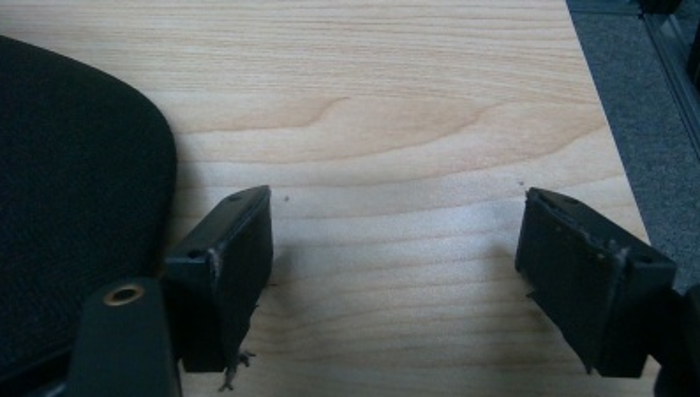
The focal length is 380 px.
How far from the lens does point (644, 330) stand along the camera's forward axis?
0.06m

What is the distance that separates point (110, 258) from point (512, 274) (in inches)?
4.05

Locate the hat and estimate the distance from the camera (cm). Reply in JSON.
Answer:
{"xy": [62, 187], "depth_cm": 9.7}

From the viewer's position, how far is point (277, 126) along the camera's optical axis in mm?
131

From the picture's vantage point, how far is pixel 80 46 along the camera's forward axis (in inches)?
5.98

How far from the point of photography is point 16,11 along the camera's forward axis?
163 millimetres

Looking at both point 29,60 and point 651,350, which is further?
point 29,60

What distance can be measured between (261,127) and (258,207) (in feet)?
0.18

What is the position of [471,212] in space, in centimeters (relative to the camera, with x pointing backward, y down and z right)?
(-11.5, 0.4, 3.7)

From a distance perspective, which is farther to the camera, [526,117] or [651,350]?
[526,117]

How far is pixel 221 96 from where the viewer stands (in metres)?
0.14

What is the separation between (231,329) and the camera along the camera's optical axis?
70 millimetres

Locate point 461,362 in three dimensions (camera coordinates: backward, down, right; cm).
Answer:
(-9.5, 4.1, 2.8)

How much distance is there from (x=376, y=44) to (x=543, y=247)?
4.09 inches

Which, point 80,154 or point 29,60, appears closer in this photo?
point 80,154

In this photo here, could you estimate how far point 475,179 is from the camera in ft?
0.39

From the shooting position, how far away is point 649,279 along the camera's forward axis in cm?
5.9

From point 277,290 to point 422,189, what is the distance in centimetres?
5.2
